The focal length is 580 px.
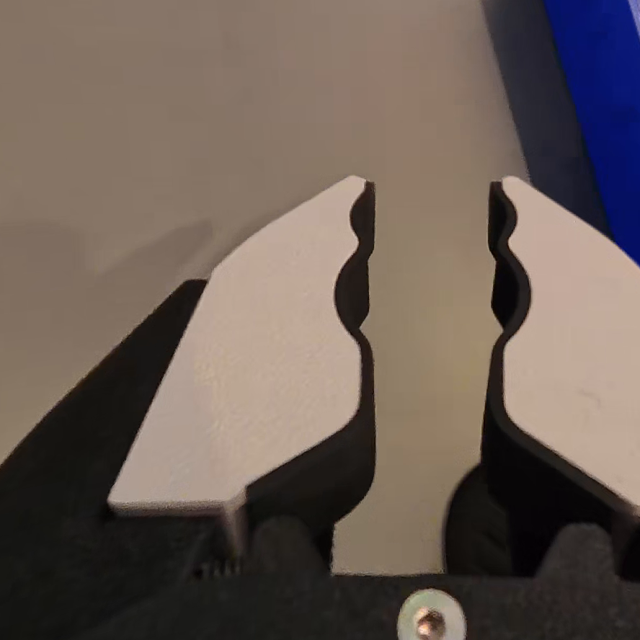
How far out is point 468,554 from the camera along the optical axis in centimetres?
32.0

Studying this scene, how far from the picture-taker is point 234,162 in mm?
330

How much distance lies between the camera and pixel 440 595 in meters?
0.06

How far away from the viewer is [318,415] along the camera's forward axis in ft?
0.25

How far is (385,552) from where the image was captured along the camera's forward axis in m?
0.33

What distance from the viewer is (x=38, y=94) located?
330mm

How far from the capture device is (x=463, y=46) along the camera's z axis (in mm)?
328
